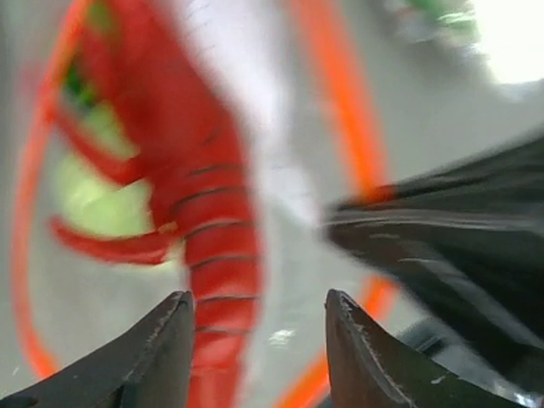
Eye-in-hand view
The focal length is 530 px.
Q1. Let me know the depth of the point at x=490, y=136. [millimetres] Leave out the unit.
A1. 486

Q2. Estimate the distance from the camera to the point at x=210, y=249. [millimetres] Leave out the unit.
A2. 208

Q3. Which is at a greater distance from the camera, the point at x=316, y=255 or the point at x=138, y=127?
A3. point at x=316, y=255

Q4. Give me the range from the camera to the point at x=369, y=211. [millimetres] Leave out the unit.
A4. 171

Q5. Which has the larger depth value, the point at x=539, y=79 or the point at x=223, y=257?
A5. point at x=539, y=79

